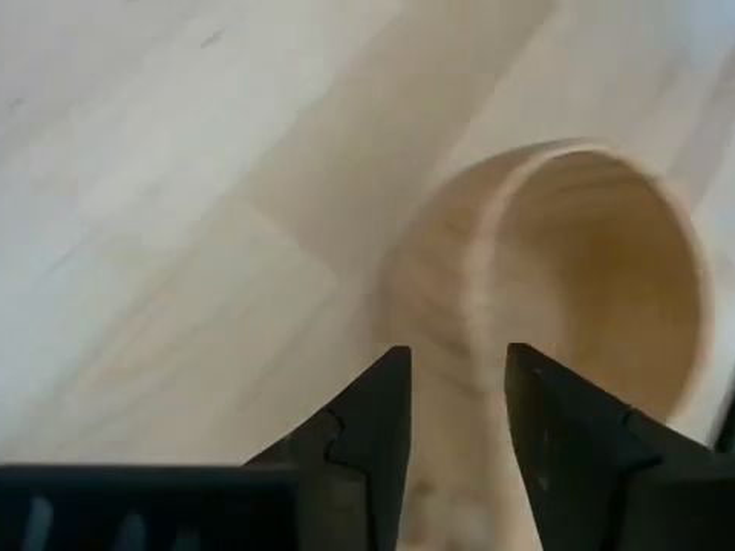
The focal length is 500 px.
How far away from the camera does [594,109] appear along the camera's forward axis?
0.21 metres

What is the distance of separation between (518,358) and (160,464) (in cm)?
10.6

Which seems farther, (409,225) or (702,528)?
(409,225)

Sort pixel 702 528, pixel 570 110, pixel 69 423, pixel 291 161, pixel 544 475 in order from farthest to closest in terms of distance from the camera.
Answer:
pixel 570 110
pixel 291 161
pixel 69 423
pixel 544 475
pixel 702 528

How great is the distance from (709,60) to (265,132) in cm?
23.9

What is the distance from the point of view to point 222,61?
0.526ft

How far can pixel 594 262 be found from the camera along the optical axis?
0.18 metres

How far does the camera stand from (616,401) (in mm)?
72

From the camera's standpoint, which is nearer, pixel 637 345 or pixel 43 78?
pixel 43 78

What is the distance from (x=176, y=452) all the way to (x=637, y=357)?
0.15 meters

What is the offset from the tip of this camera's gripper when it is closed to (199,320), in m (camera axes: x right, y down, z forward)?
(-0.067, -0.007, 0.041)

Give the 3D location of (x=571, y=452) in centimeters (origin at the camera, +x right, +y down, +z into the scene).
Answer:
(3.0, 2.6, 7.0)

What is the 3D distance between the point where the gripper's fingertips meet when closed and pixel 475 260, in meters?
0.03

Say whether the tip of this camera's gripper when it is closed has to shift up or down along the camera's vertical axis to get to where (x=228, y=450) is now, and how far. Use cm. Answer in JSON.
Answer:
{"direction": "down", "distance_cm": 3.2}

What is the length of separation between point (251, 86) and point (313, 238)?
5.2 centimetres

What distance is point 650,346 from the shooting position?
165mm

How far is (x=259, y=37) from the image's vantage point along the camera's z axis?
16.5 centimetres

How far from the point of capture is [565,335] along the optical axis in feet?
0.60

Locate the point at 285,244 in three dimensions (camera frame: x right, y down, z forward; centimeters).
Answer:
(-2.6, -1.0, 16.1)

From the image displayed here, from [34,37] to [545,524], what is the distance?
174mm

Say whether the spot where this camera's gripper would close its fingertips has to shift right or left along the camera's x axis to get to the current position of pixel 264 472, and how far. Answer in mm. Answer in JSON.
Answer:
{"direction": "left", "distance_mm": 26}

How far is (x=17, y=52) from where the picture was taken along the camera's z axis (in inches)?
5.56

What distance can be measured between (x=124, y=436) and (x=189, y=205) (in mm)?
68

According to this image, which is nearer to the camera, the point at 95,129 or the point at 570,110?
the point at 95,129

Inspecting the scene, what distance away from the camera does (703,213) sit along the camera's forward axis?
0.23 meters

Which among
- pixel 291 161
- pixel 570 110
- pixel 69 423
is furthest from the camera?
pixel 570 110

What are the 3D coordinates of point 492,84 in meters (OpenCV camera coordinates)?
(0.050, -0.077, 0.197)
